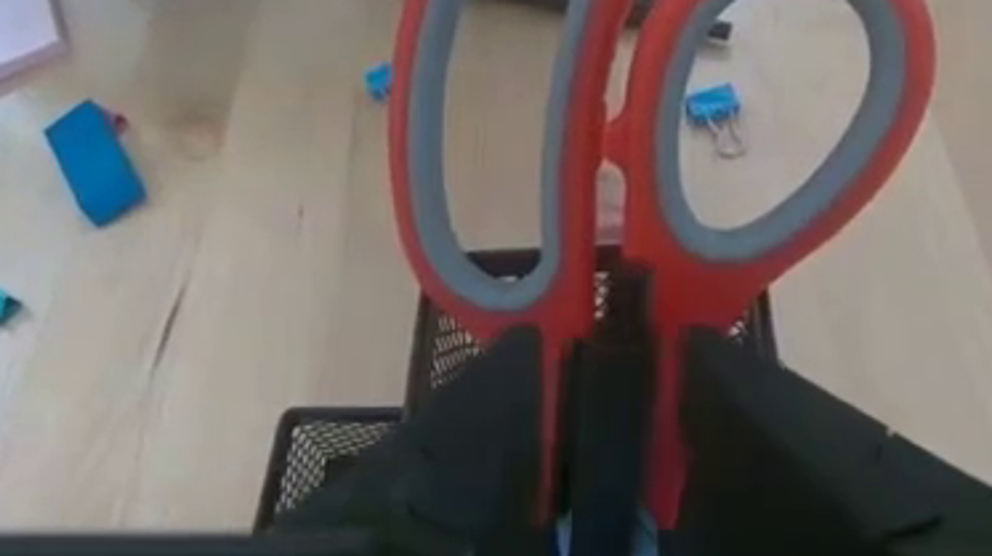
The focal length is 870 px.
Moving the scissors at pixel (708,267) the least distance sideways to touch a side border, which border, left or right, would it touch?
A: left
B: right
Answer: B
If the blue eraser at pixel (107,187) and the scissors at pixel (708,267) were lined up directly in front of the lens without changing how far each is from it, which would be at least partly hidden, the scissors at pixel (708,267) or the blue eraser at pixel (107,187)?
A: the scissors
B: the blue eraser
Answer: B
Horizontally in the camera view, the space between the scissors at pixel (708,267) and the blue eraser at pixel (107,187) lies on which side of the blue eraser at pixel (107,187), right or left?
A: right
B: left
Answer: A
